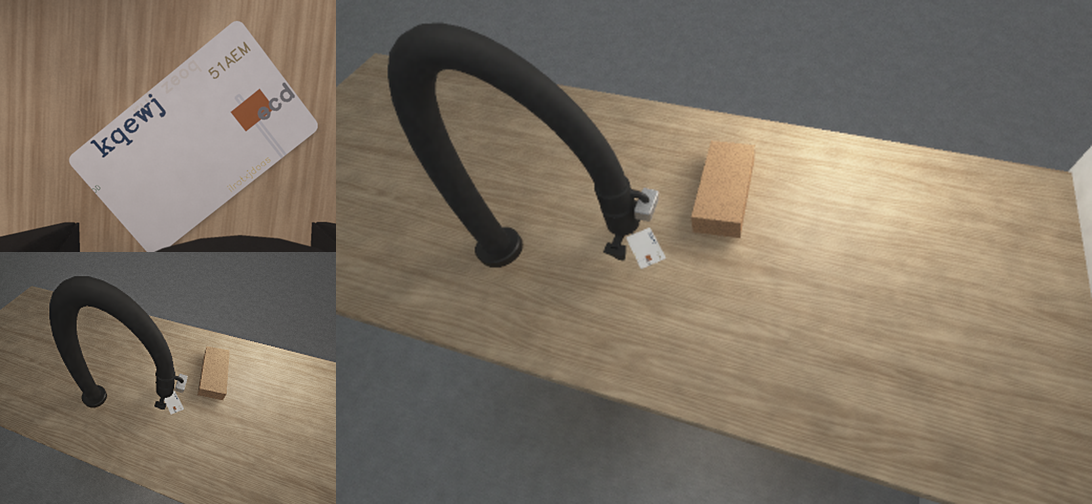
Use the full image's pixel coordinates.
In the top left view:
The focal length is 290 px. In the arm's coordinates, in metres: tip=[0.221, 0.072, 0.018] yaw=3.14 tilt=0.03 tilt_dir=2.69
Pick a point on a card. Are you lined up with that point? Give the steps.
Card: at (194, 139)
Spot straight below the gripper: (191, 222)
Offset right in the picture ≈ 0.001 m
Offset up in the picture ≈ 0.034 m
Picture right, in the arm's axes = (cos(yaw), sin(yaw)) = (cos(3.14), sin(3.14)) = (-1.000, 0.002)
Picture up, in the arm's axes = (-sin(yaw), cos(yaw)) = (-0.002, -1.000)
Move = offset right × picture right + offset up × picture up = 0.001 × (-1.000, 0.002) + 0.034 × (-0.002, -1.000) = (-0.001, -0.034) m
Goal = tip + move = (0.221, 0.072) + (-0.001, -0.034) = (0.220, 0.038) m
Distance to move = √((-0.001)² + (-0.034)²) = 0.034 m
Lined up (within 0.02 m)? 0.034 ≥ 0.02, so no
